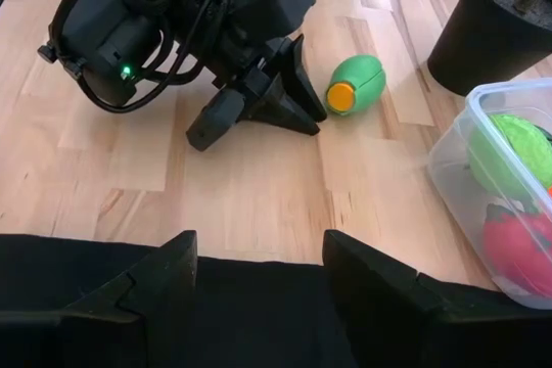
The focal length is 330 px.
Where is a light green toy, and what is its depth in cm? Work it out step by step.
Position in the image: (357, 83)
Edge pixels: (346, 61), (362, 109)
Apparent span = √((362 - 346)² + (109 - 61)²) = 51 px
Physical span ≈ 4.9 cm
Distance = focal length · physical span / apparent span = 330 · 4.9 / 51 = 31.7 cm
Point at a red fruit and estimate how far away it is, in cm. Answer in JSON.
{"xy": [518, 256], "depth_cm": 24.1}
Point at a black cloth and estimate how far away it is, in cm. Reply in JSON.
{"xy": [267, 323], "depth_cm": 21.8}
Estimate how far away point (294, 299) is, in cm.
22.9
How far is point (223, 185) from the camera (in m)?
0.277
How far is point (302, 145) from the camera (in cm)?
31.2
